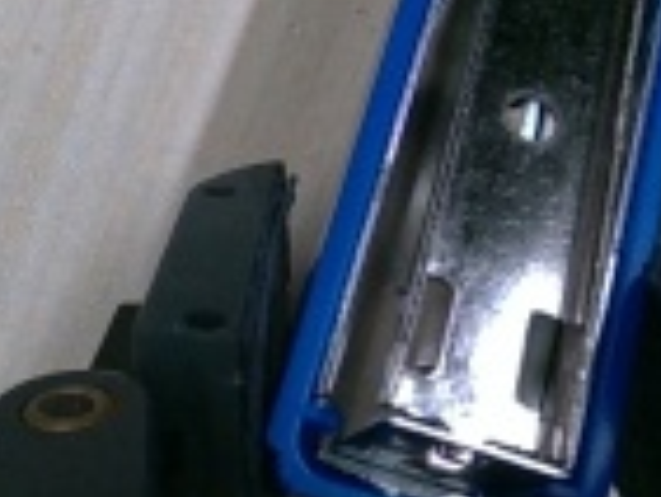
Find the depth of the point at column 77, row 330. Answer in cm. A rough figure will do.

approx. 11 centimetres

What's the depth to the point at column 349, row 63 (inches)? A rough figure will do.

approx. 5 inches

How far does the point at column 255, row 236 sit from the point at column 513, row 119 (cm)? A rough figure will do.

approx. 2 centimetres

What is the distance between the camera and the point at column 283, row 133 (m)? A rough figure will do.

approx. 0.12 metres

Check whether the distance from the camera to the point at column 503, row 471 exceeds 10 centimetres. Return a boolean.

false

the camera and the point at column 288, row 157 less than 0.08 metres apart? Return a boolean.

false

